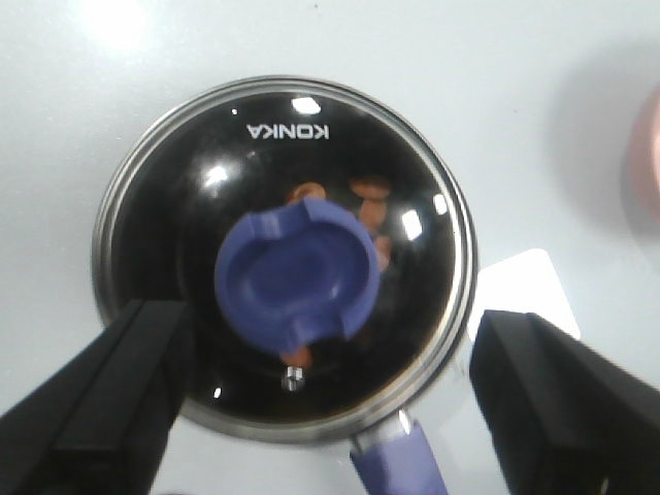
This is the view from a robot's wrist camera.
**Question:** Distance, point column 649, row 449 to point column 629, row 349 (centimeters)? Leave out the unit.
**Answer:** 32.0

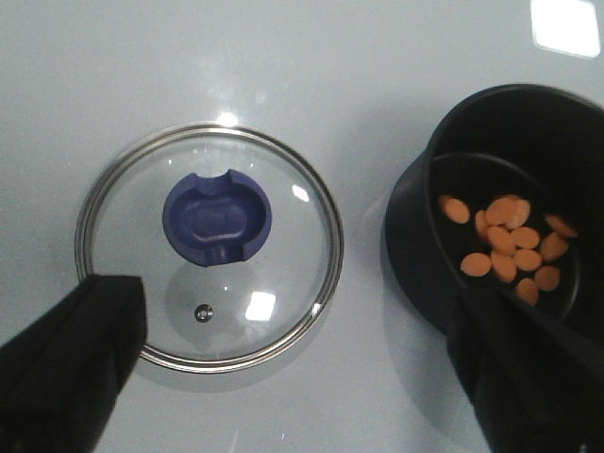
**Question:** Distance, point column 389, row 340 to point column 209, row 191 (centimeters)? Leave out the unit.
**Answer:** 15.7

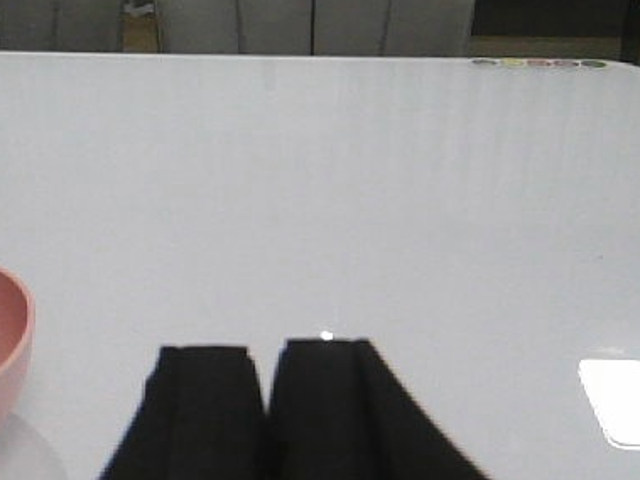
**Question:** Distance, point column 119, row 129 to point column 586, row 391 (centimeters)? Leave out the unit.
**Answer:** 44.1

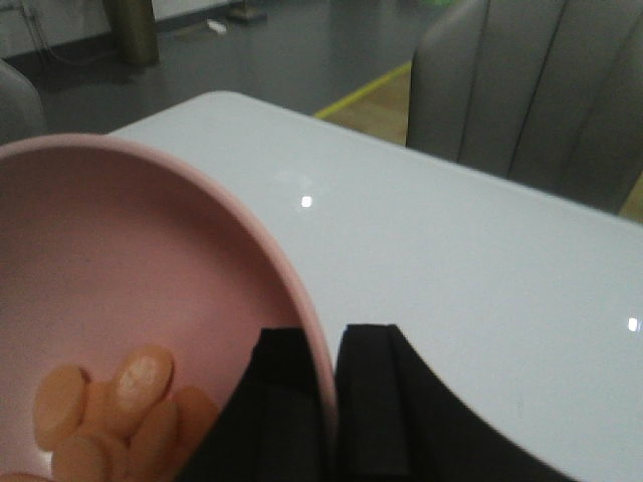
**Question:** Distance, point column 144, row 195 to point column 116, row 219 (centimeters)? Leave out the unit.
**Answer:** 1.7

